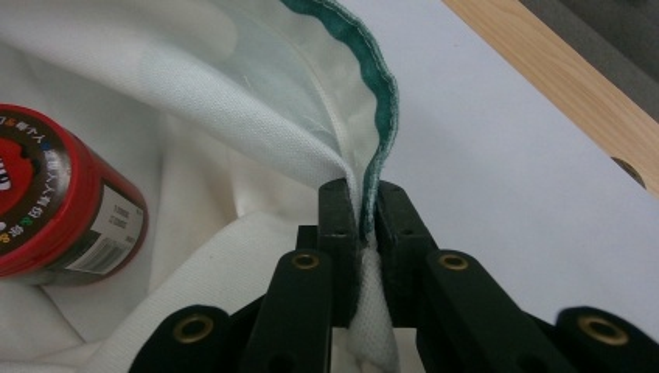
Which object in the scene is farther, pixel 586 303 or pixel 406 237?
pixel 586 303

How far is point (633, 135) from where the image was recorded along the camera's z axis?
11.31 inches

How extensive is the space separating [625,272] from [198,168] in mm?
286

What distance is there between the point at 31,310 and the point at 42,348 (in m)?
0.02

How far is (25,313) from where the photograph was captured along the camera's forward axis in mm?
161

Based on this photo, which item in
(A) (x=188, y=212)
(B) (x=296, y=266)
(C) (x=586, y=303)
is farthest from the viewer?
(C) (x=586, y=303)

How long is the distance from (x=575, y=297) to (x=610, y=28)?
140.5 centimetres

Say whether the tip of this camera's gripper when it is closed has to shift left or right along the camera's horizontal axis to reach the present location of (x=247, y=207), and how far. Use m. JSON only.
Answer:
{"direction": "left", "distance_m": 0.055}

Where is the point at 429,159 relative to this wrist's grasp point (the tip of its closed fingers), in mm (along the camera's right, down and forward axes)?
(60, -27, 117)

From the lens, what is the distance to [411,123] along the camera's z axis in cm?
23.7

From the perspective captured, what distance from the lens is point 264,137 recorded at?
0.13 metres

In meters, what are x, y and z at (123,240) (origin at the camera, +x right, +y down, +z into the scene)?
(-0.099, 0.026, 0.163)

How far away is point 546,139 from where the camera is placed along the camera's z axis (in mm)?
250

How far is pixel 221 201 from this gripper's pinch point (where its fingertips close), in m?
0.11

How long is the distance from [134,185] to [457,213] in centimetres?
19.7

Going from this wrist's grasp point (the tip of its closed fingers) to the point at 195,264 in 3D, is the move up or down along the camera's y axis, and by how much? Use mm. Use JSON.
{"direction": "down", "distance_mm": 30}

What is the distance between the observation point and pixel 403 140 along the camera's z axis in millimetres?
231

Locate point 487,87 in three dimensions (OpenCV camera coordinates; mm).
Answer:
(122, -76, 257)

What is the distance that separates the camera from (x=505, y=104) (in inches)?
9.99

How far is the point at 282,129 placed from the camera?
12.4 centimetres

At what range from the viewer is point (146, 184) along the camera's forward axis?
0.20m

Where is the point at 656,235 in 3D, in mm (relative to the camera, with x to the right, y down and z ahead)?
(233, 34, 238)

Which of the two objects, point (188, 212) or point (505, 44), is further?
point (505, 44)

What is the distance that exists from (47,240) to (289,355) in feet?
0.38

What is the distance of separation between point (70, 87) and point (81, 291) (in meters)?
0.12

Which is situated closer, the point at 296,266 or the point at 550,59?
the point at 296,266

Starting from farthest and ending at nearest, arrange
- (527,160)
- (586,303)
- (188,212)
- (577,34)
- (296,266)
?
1. (577,34)
2. (527,160)
3. (586,303)
4. (188,212)
5. (296,266)
